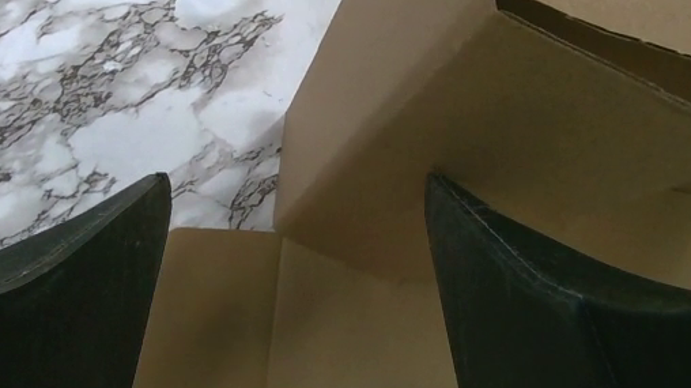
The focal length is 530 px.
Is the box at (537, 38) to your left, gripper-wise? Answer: no
